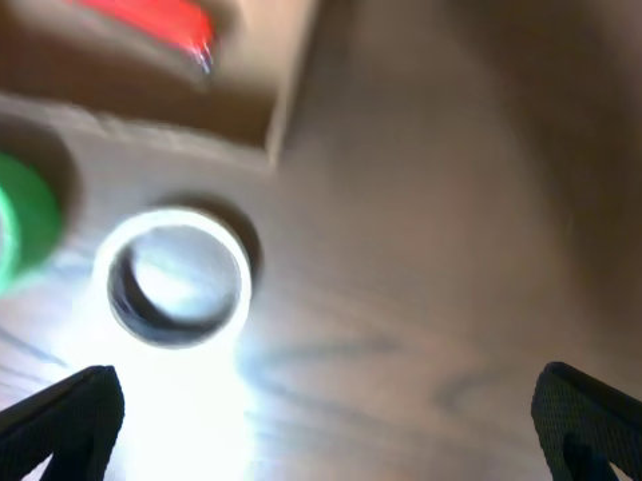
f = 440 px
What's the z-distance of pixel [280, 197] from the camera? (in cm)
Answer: roughly 28.1 centimeters
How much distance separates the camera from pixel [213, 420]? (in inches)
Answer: roughly 11.7 inches
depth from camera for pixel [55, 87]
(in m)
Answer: roughly 0.256 meters
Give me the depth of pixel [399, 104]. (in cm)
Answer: roughly 28.1 centimeters
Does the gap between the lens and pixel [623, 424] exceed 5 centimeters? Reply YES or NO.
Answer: YES
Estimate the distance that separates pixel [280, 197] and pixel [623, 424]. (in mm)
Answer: roughly 234 millimeters
